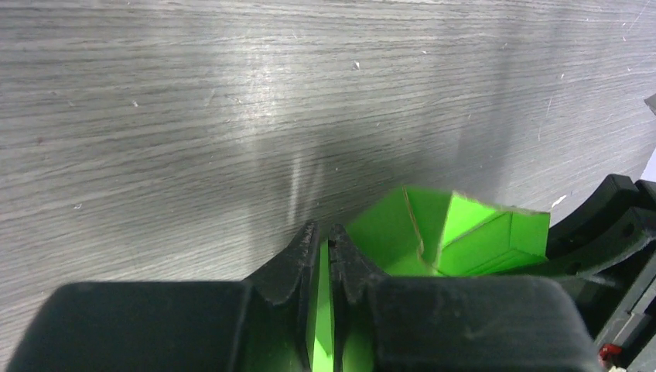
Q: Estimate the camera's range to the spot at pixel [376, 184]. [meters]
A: Its depth is about 0.198 m.
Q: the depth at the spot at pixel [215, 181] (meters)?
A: Maybe 0.144 m.
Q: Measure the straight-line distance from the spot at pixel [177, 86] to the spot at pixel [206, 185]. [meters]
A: roughly 0.042 m
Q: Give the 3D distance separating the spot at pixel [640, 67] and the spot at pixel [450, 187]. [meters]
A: About 0.286 m.
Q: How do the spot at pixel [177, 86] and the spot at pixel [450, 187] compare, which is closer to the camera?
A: The spot at pixel [177, 86] is nearer the lens.
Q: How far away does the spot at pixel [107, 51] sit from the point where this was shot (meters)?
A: About 0.106 m.
